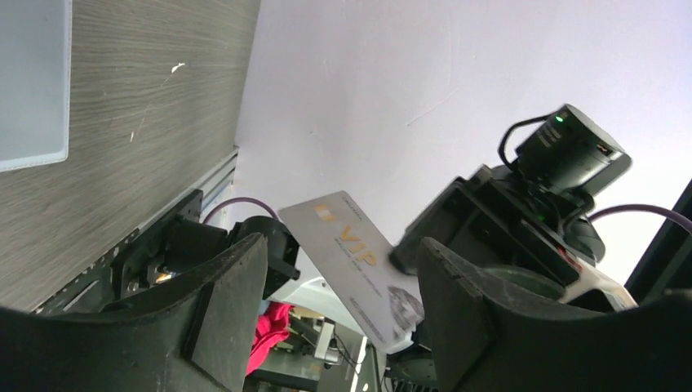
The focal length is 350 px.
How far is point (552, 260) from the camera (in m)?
0.22
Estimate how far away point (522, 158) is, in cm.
28.7
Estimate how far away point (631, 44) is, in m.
0.61
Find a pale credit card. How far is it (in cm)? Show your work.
Position in the image: (347, 248)
Endpoints: (313, 200), (409, 331)
Size in the image = √((409 - 313)² + (331 - 200)²) = 162 px
Real size ≈ 8.5 cm
Depth = focal length × real size / size in the image = 350 × 8.5 / 162 = 18.4 cm
